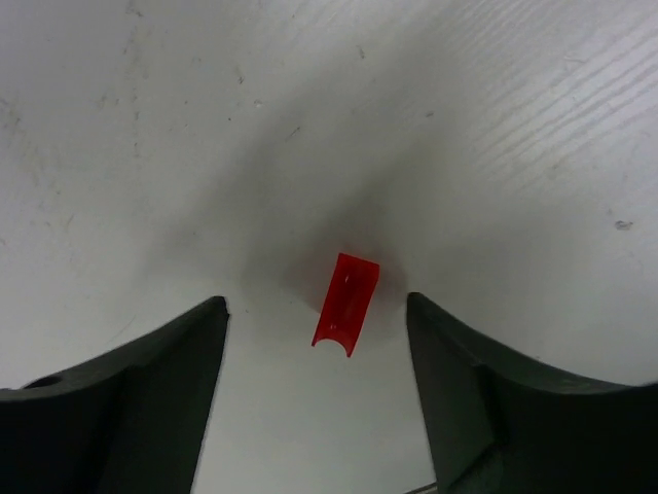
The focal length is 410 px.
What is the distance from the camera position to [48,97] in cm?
13.7

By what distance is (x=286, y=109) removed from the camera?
12.9 centimetres

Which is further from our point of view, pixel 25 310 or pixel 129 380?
pixel 25 310

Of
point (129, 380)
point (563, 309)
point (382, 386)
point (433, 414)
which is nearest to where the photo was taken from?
point (129, 380)

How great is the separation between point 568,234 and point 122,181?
0.160 meters

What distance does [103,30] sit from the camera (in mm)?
124

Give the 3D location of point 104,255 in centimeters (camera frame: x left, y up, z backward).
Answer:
(9.5, -0.2, -17.0)

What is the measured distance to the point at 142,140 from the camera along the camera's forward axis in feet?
0.461

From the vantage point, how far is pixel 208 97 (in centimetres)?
13.0

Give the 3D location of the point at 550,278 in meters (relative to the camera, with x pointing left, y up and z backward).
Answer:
(-0.080, -0.010, -0.147)

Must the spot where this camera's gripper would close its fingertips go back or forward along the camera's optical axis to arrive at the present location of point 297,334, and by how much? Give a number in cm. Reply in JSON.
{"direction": "forward", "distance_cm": 3.0}

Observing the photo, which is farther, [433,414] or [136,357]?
[433,414]

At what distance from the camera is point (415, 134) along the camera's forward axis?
0.127m

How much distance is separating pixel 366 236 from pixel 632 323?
107mm

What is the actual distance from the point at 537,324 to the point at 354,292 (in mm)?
74

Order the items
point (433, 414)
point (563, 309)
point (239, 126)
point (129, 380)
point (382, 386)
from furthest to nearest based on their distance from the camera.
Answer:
1. point (382, 386)
2. point (563, 309)
3. point (239, 126)
4. point (433, 414)
5. point (129, 380)

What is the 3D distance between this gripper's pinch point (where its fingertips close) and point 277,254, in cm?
2.5

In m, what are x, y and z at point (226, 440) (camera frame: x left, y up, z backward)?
(0.059, -0.108, -0.229)

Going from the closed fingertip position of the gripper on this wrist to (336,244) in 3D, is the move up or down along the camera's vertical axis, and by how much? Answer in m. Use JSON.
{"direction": "up", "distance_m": 0.021}

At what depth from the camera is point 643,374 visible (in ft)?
0.541

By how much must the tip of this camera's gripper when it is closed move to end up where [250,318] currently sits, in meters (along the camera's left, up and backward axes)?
(0.030, -0.011, -0.028)

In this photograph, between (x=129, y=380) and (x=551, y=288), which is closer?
(x=129, y=380)

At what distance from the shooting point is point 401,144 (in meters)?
0.130

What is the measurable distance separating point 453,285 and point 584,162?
60mm

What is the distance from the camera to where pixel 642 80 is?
0.366 feet

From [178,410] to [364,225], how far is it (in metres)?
0.084

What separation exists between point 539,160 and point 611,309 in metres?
0.069
